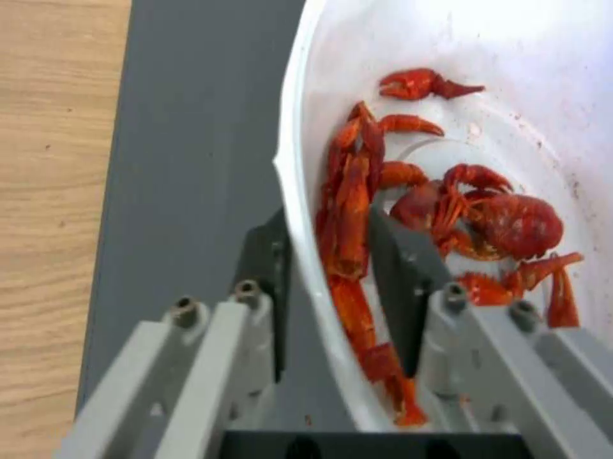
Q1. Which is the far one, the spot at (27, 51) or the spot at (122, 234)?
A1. The spot at (27, 51) is farther.

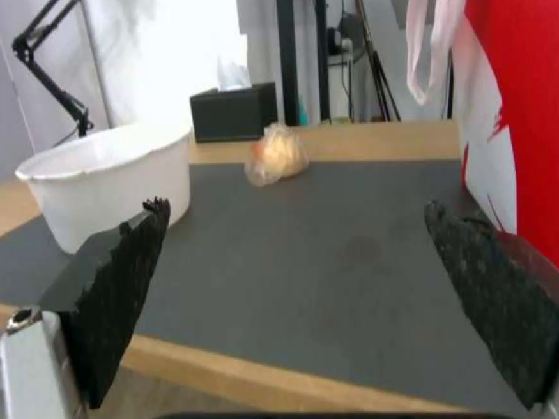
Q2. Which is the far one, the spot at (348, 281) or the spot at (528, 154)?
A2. The spot at (348, 281) is farther.

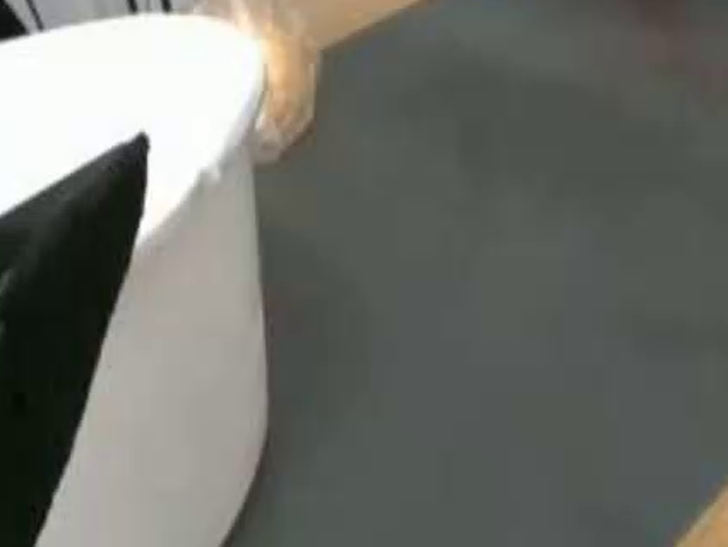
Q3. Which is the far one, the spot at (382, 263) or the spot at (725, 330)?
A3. The spot at (382, 263) is farther.

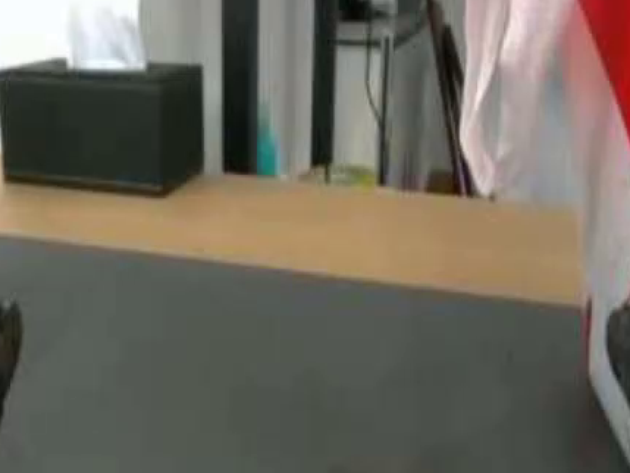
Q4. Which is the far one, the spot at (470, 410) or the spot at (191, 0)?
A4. The spot at (191, 0) is farther.

